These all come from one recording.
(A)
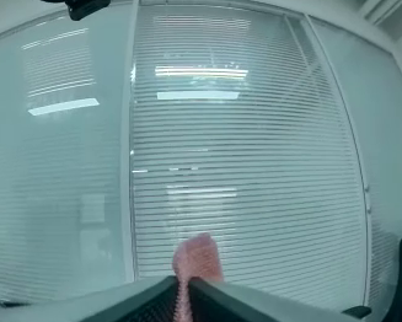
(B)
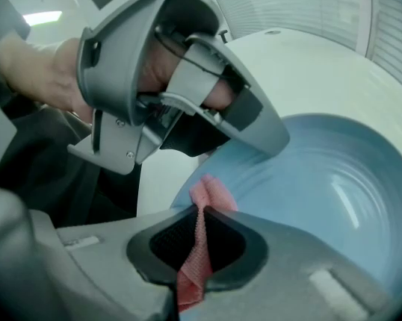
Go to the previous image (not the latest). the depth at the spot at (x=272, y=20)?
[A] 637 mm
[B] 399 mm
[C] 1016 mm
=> [C]
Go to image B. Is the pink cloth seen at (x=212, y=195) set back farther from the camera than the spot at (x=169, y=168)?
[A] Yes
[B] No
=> [B]
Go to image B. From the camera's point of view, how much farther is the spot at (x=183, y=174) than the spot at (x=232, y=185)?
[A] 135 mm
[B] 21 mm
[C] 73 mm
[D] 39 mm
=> [D]
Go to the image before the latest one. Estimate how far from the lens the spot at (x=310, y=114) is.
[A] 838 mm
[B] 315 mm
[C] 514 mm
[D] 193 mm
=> [A]
